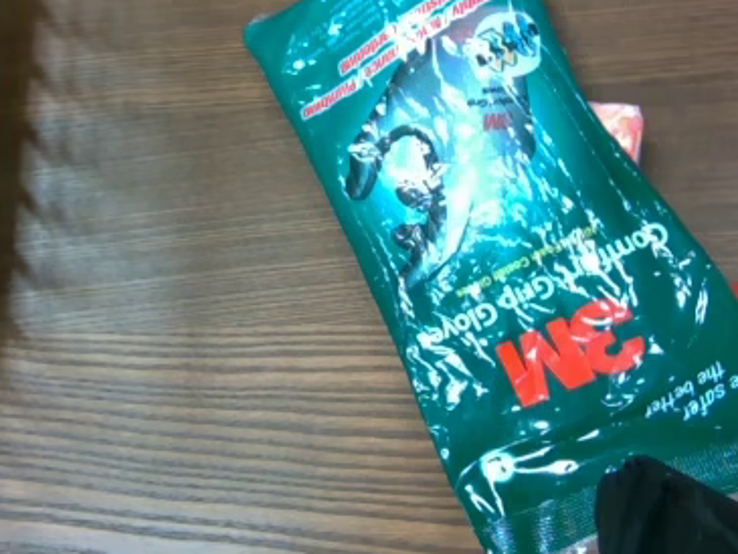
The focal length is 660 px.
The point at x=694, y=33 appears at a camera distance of 13.5 inches.
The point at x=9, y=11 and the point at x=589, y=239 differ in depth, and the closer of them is the point at x=589, y=239.
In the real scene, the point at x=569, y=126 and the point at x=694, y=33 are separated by 4.5 inches, point to point.
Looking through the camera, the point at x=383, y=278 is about 12.4 inches away.
